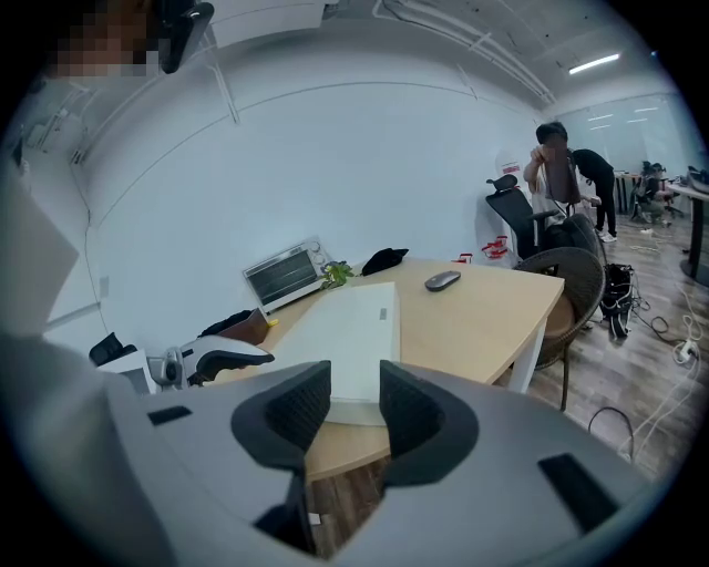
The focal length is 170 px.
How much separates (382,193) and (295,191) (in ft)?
1.924

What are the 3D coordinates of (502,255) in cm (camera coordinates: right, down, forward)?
(109.3, -18.7, 98.7)

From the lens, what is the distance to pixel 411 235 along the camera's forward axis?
1.186 metres

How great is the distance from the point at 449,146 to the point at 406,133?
46.2cm

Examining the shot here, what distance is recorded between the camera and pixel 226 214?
848 mm

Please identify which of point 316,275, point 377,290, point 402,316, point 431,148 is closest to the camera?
point 402,316

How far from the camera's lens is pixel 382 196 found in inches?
42.70

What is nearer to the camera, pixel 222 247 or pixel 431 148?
pixel 222 247

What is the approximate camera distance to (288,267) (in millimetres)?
779

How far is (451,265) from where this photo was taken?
0.514 meters

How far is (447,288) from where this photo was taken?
1.293ft

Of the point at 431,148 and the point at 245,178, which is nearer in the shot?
the point at 245,178

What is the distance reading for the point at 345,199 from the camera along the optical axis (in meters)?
1.026

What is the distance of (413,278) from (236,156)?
1.263 metres

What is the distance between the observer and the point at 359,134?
964 millimetres

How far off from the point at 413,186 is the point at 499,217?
1.157 metres

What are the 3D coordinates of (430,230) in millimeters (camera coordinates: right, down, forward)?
(601, -393, 1222)
